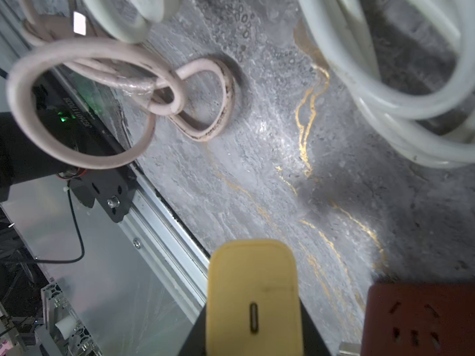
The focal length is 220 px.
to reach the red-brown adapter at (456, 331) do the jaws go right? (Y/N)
Y
